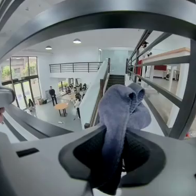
Question: What's the camera depth reading for the surface at x=168, y=49?
Answer: 3.76 m.

Question: What's the camera depth reading for the surface at x=107, y=69?
Answer: 5.75 m.

Question: What's the camera depth reading for the surface at x=98, y=45?
Answer: 5.65 m.

